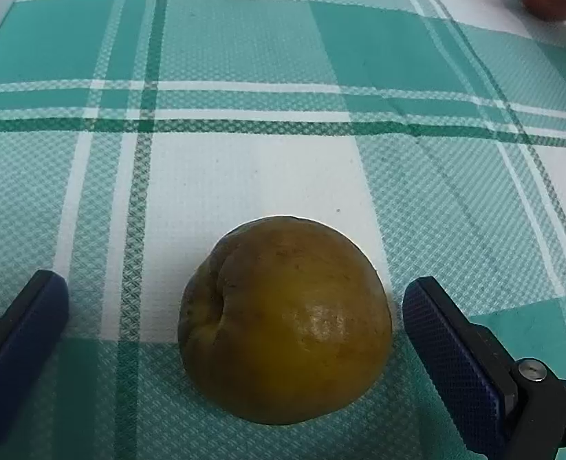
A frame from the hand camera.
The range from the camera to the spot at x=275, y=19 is 20 cm.
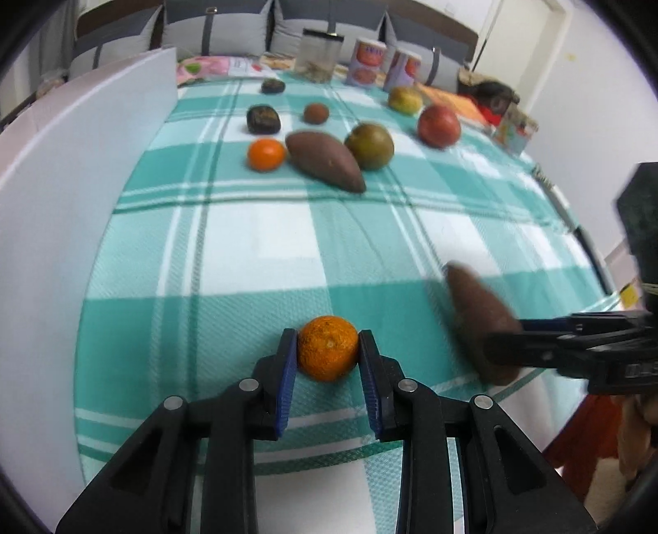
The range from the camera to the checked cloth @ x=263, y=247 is 16 cm.
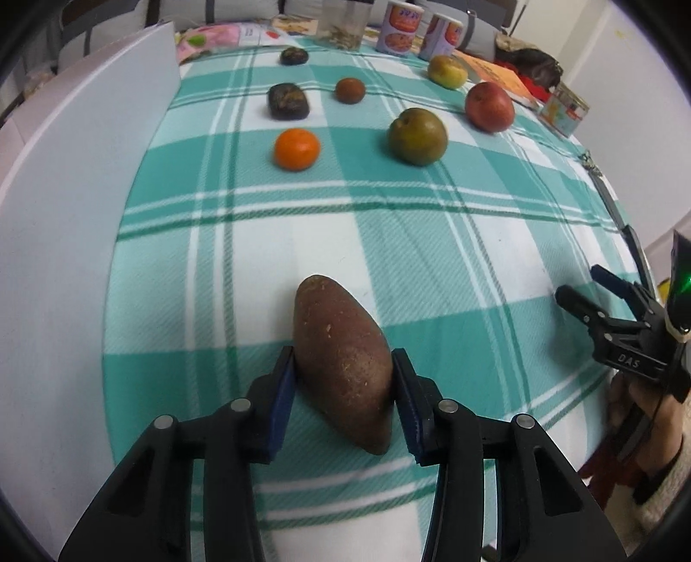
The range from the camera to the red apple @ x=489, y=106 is 23 cm.
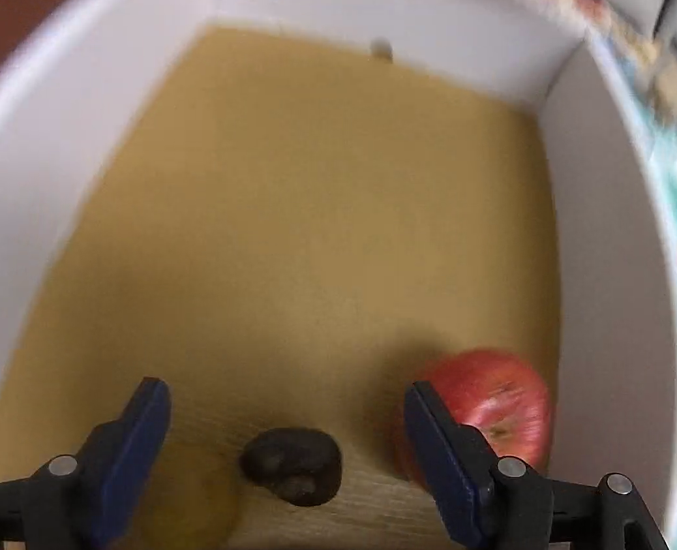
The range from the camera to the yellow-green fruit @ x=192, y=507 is 12 cm.
